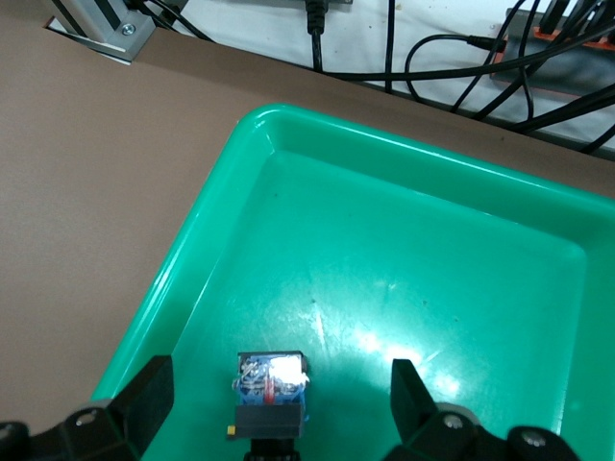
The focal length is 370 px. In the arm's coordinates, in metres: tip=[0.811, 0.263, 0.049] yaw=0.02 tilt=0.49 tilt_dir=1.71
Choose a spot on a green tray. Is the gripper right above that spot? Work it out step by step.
Green tray: pixel (359, 247)
Spot straight below the gripper: (290, 368)
Gap right in the image ≈ 0.040 m
Gap up in the image ≈ 0.072 m
Image right, in the arm's axes = (cos(yaw), sin(yaw)) = (cos(0.02), sin(0.02)) = (1.000, 0.020)
Image up, in the arm's axes = (-sin(yaw), cos(yaw)) = (-0.020, 1.000)
Move = gap right × image right + gap up × image up = 0.040 × (1.000, 0.020) + 0.072 × (-0.020, 1.000) = (0.039, 0.073) m
Target = tip + move = (0.811, 0.263) + (0.039, 0.073) = (0.850, 0.336) m
Distance to move = √(0.039² + 0.073²) = 0.083 m
Lined up (within 0.02 m)? 0.083 ≥ 0.02, so no
